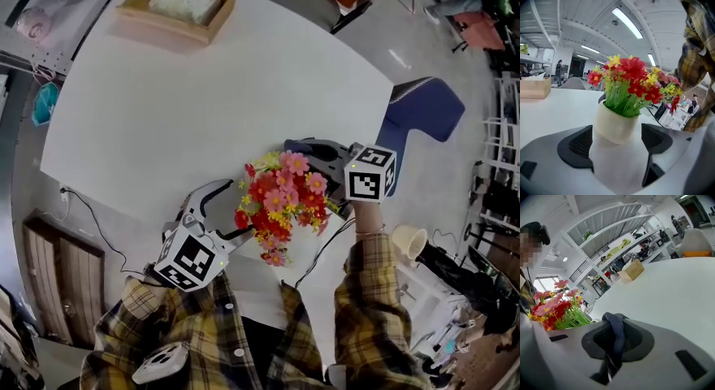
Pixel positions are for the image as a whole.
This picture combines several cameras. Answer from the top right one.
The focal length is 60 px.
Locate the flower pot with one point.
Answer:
[615, 125]

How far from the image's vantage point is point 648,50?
2.224m

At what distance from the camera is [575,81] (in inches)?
34.42

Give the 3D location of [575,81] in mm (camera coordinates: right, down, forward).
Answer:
(-751, -289, 871)

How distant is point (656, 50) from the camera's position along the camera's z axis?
173.9 centimetres

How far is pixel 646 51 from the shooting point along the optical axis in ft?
7.639

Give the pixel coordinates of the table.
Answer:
(547, 110)

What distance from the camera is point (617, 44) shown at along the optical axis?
8.215 feet

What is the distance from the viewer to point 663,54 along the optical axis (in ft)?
6.367

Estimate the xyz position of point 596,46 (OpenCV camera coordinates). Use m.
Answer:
(-1.400, -3.451, 3.003)

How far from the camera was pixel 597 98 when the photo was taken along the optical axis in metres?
0.359

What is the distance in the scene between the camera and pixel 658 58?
2.212 m
